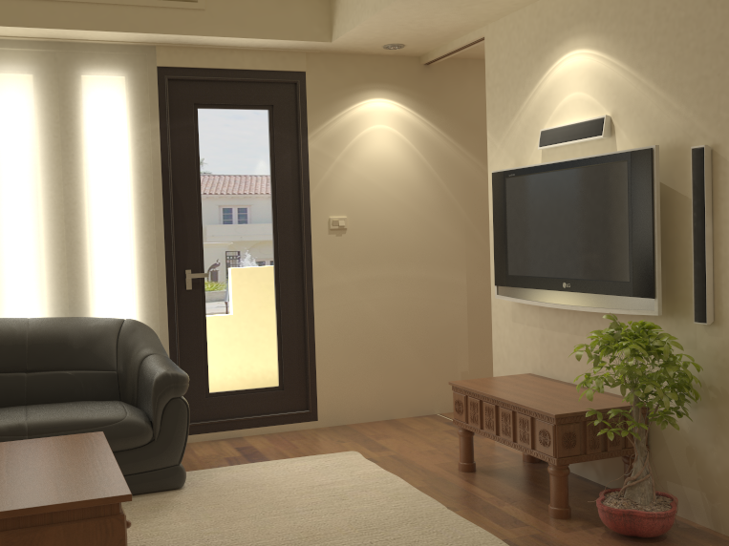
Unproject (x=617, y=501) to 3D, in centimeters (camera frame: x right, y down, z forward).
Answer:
(109, 98, 369)

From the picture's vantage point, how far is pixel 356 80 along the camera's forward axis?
5.94m

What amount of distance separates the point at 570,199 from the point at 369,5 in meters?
1.67

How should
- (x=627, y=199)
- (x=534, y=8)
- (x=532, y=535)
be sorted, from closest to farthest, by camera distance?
(x=532, y=535) → (x=627, y=199) → (x=534, y=8)

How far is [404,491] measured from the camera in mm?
4395

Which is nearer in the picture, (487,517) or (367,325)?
(487,517)

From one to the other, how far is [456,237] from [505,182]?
1.38 meters

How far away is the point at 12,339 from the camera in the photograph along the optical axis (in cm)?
474

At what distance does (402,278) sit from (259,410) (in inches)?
54.7

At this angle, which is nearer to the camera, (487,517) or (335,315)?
(487,517)

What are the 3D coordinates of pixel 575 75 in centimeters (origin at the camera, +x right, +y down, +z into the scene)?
(110, -103, 448)

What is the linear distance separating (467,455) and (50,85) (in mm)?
3342

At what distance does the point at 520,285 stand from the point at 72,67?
9.95ft

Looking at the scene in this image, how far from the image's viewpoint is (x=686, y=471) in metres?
3.88

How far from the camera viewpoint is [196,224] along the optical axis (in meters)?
5.56

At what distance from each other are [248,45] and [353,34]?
703mm

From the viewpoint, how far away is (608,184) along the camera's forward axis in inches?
162

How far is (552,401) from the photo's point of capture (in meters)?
4.16

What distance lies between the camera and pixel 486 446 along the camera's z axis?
5288 mm

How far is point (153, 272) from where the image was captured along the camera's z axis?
542cm

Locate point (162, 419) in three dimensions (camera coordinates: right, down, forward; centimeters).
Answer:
(-107, 78, 446)

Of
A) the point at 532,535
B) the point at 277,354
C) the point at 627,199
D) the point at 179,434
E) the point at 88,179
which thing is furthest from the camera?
the point at 277,354
